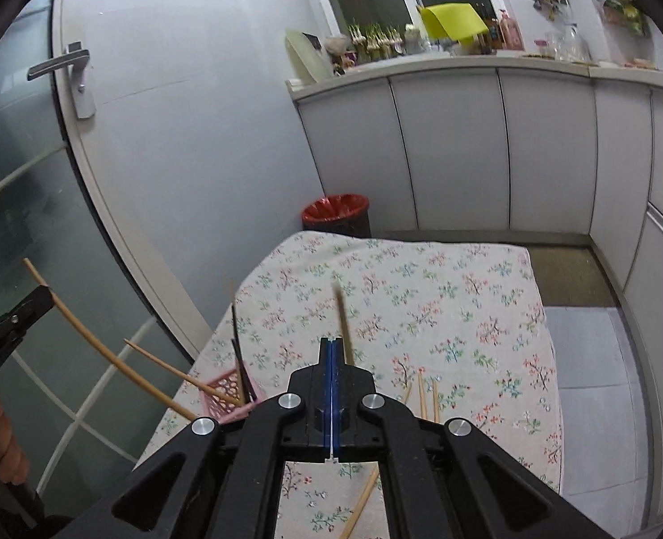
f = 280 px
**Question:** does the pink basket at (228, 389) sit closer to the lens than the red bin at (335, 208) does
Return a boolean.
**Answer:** true

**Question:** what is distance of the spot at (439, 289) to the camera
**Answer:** 47.4 centimeters

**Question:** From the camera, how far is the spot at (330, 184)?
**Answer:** 117.3 centimeters

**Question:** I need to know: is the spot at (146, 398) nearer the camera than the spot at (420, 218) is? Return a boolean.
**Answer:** true

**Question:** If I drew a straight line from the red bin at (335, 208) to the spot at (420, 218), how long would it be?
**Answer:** 35.3 centimeters

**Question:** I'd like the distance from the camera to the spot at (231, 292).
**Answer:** 75.8 centimeters

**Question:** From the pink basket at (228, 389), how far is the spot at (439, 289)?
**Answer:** 38.7 centimeters

